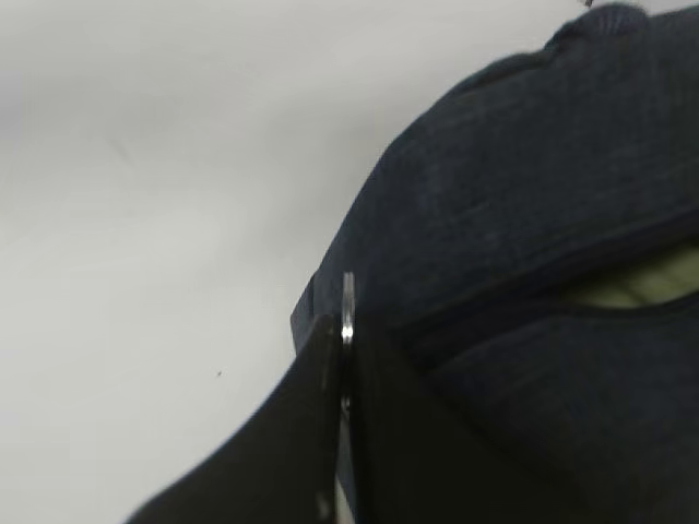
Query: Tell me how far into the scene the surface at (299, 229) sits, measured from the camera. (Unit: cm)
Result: Somewhere near 33.3 centimetres.
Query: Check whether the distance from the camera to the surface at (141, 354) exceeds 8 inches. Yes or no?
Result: yes
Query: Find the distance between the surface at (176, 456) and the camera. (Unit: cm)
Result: It's roughly 25.0 centimetres from the lens.
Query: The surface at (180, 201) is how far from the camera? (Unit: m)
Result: Its depth is about 0.334 metres.
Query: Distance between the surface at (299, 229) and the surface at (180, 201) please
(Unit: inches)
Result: Around 3.0 inches, point to point.
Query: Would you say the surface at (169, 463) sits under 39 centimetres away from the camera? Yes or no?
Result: yes
